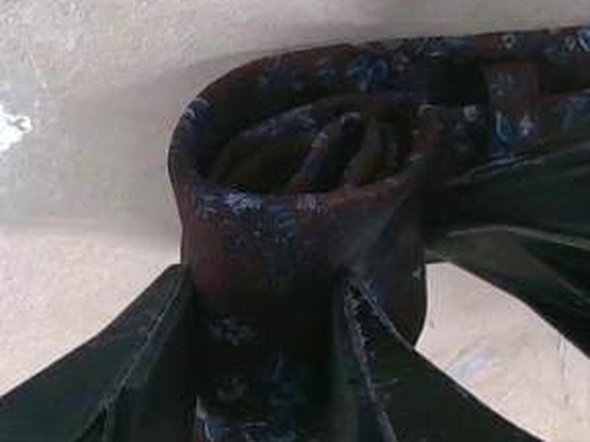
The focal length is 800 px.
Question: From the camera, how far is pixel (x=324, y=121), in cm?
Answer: That's 17 centimetres.

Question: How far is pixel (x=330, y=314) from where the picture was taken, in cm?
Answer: I'd estimate 12 centimetres.

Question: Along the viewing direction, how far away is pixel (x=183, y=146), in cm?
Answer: Looks like 14 centimetres.

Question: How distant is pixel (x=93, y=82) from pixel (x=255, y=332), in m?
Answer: That's roughly 0.09 metres.

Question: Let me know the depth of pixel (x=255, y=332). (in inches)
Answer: I'd estimate 5 inches.

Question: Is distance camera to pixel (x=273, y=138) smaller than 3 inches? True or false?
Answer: False

